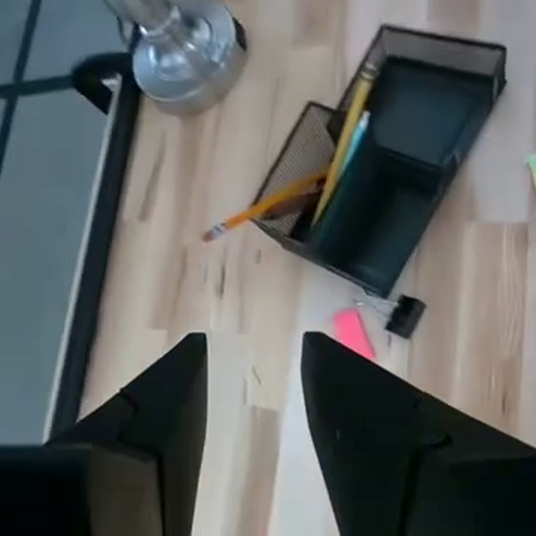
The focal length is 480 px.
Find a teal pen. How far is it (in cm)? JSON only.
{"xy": [353, 146], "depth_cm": 34.3}
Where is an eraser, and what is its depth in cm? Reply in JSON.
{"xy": [355, 334], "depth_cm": 40.8}
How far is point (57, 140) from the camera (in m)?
1.866
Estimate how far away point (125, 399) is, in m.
0.073
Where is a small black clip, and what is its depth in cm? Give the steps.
Pixel: (407, 314)
Edges: (396, 333), (414, 298)
Span in the image = sqrt((414 - 396)^2 + (333 - 298)^2) = 39 px
Real span: about 3.3 cm
Distance = focal length * real span / span in the image = 480 * 3.3 / 39 = 40.6 cm
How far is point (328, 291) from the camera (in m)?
0.430
